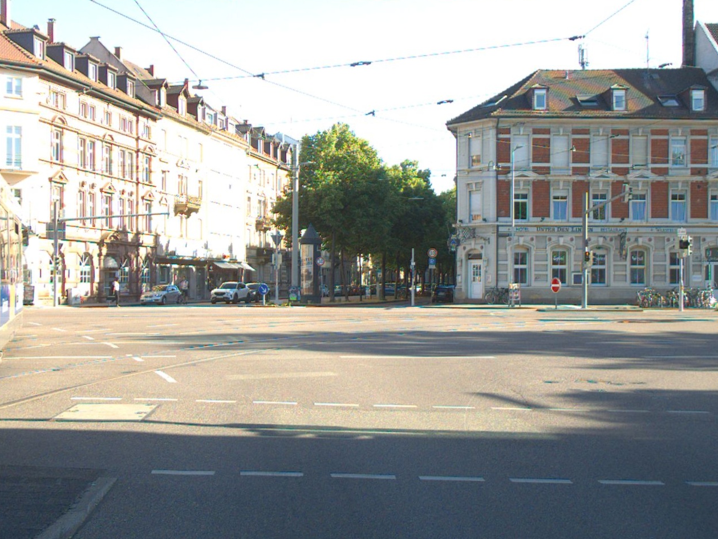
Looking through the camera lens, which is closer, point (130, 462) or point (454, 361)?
point (130, 462)

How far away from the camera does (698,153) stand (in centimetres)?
5965

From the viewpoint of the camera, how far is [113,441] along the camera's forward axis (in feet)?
26.2

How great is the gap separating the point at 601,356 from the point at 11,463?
13.0 metres

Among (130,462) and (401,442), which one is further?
(401,442)

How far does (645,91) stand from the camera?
61653 millimetres

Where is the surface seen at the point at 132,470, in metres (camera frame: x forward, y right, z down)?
(6.97, -1.74, 1.47)

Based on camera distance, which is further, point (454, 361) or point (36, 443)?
point (454, 361)

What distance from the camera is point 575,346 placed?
19773mm

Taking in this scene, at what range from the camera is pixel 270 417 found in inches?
370

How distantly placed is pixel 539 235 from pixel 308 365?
4547cm

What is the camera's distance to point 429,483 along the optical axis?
689 cm

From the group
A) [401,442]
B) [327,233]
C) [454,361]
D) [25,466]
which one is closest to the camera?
[25,466]

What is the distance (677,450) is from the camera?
28.0 ft

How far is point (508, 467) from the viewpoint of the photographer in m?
7.56

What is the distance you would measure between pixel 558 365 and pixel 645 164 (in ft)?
154

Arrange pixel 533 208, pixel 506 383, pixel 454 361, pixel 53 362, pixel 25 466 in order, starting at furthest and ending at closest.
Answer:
pixel 533 208, pixel 454 361, pixel 53 362, pixel 506 383, pixel 25 466

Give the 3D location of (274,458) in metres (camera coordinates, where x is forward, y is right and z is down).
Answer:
(7.48, -0.69, 1.47)

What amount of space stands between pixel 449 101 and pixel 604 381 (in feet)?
35.0

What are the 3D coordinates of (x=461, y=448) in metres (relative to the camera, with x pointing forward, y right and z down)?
(8.38, 0.92, 1.54)

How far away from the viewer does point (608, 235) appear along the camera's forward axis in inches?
2324

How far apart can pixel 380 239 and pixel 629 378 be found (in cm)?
6108

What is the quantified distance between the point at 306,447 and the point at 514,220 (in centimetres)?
5181
